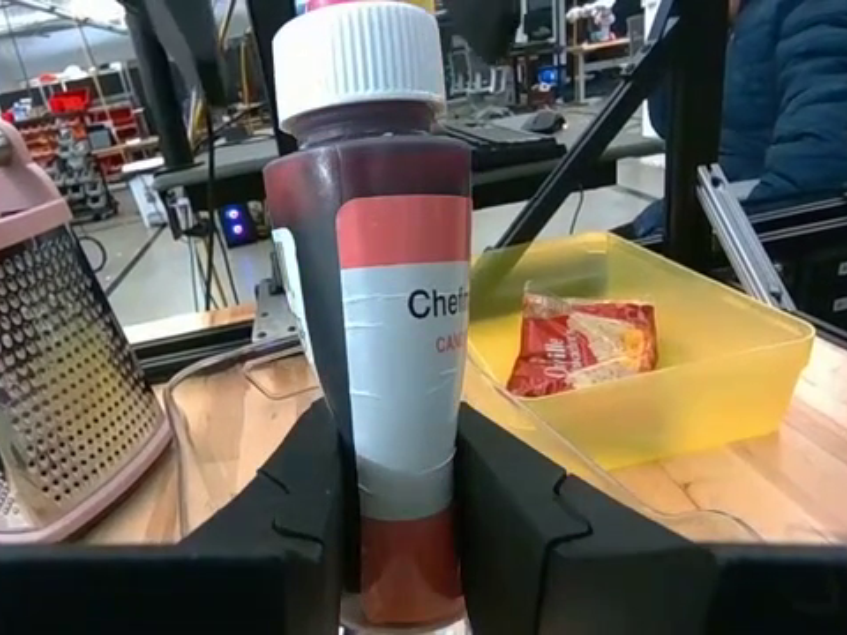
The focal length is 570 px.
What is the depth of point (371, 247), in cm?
7.9
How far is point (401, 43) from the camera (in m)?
0.08
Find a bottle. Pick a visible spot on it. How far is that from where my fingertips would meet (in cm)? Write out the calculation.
Where the fingertips would meet: at (398, 422), depth ≈ 11.0 cm
Bottle: at (369, 191), depth ≈ 7.8 cm
Ahead = object depth − fingertip depth = 7.8 − 11.0 = -3.2 cm
Right of the fingertips ≈ -0.7 cm
Down from the fingertips ≈ -3.7 cm
Distance = √(ahead² + right² + down²) = √((-3.2)² + (-0.7)² + (-3.7)²) = 4.9 cm
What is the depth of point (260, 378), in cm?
52.8
